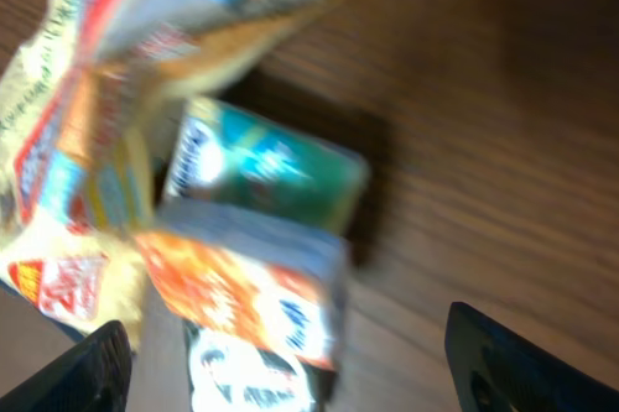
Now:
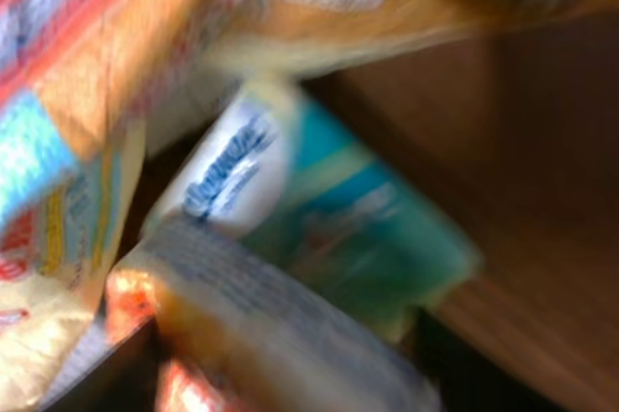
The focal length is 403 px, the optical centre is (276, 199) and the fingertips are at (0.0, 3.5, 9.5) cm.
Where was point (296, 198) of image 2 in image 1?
[232, 164]
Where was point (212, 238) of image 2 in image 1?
[191, 200]
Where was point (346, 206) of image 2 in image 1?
[264, 160]
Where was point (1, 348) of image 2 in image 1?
[107, 282]
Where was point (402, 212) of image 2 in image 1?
[302, 152]
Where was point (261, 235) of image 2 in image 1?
[221, 192]
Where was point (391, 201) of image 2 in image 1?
[291, 148]
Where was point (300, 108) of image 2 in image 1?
[217, 112]
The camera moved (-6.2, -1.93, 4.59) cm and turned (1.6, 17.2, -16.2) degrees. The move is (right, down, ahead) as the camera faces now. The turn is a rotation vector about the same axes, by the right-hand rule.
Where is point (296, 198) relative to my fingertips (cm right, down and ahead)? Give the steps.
In image 1: (232, 164)
Lens distortion: small
Without the rotation = (232, 164) rotated by (-1.6, -17.2, 16.2) degrees = (115, 143)
Shift in x = 115 - 296 = -181 px
Pixels from centre = 115 - 276 = -161 px
Depth = (focal length * move right - pixels from centre * move ahead) / shift = (403 * (-6.2) - (-161) * 4.59) / (-181) = (-2498.6 - (-738.99)) / (-181) = -1759.61 / (-181) = 9.7 cm
Right of the camera = (x - centre x) * depth / focal length = (296 - 276) * 9.7 / 403 = 0.5 cm
Down from the camera = (y - centre y) * depth / focal length = (198 - 199) * 9.7 / 403 = 0.0 cm
From the fingertips = (right, down, depth) - fingertips = (0.5, 0.0, 9.7) - (0.0, 3.5, 9.5) = (0.5, -3.5, 0.2) cm
If I closed now, would that point be between the fingertips? no
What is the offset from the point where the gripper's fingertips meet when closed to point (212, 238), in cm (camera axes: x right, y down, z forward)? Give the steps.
In image 1: (191, 200)
Lens distortion: small
Without the rotation = (191, 200) rotated by (-1.6, -17.2, 16.2) degrees = (55, 167)
Shift in x = 55 - 212 = -157 px
Pixels from centre = 55 - 276 = -221 px
Depth = (focal length * move right - pixels from centre * move ahead) / shift = (403 * (-6.2) - (-221) * 4.59) / (-157) = (-2498.6 - (-1014.39)) / (-157) = -1484.21 / (-157) = 9.5 cm
Right of the camera = (x - centre x) * depth / focal length = (212 - 276) * 9.5 / 403 = -1.5 cm
Down from the camera = (y - centre y) * depth / focal length = (238 - 199) * 9.5 / 403 = 0.9 cm
From the fingertips = (right, down, depth) - fingertips = (-1.5, 0.9, 9.5) - (0.0, 3.5, 9.5) = (-1.5, -2.6, 0.0) cm
If I closed now, would that point be between the fingertips? no
